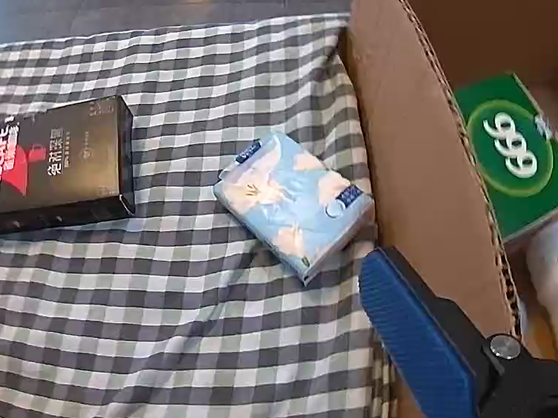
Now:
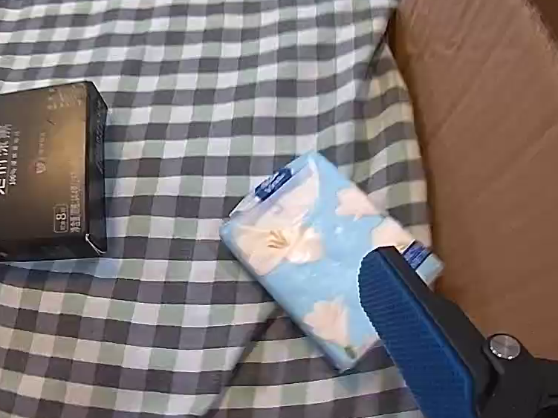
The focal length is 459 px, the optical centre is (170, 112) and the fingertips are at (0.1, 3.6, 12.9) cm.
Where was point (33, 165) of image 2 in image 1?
[81, 153]
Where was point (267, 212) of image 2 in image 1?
[245, 172]
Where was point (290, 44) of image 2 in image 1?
[265, 61]
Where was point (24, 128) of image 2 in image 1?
[73, 130]
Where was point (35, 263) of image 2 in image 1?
[82, 226]
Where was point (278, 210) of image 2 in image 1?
[252, 170]
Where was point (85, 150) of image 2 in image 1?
[118, 143]
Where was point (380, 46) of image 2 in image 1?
[332, 56]
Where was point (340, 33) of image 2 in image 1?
[302, 50]
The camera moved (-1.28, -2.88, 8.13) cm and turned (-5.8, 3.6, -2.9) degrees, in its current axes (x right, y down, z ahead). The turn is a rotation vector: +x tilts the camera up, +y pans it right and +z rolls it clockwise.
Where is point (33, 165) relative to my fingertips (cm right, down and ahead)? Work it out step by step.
Same point in image 1: (81, 153)
Lens distortion: small
With the camera's turn undone = (81, 153) rotated by (5.8, -3.6, 2.9) degrees = (50, 101)
Parallax in y = 101 - 165 = -64 px
Pixels from centre = 101 - 112 = -11 px
Depth = (focal length × move down - pixels from centre × move ahead) / parallax = (459 × (-2.88) - (-11) × 8.13) / (-64) = (-1321.92 - (-89.43)) / (-64) = -1232.49 / (-64) = 19.3 cm
Right of the camera ≈ -5.9 cm
Down from the camera ≈ 2.3 cm
Offset = (right, down, depth) - fingertips = (-5.9, 2.3, 19.3) - (0.1, 3.6, 12.9) = (-6.0, -1.3, 6.4) cm
Between the fingers? no
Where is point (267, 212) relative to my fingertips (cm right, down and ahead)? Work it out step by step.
Same point in image 1: (245, 172)
Lens distortion: small
With the camera's turn undone = (245, 172) rotated by (5.8, -3.6, 2.9) degrees = (213, 128)
Parallax in y = 128 - 212 = -84 px
Pixels from centre = 128 - 112 = 16 px
Depth = (focal length × move down - pixels from centre × move ahead) / parallax = (459 × (-2.88) - 16 × 8.13) / (-84) = (-1321.92 - 130.08) / (-84) = -1452 / (-84) = 17.3 cm
Right of the camera ≈ 3.8 cm
Down from the camera ≈ 3.9 cm
Offset = (right, down, depth) - fingertips = (3.8, 3.9, 17.3) - (0.1, 3.6, 12.9) = (3.7, 0.3, 4.4) cm
Between the fingers? no
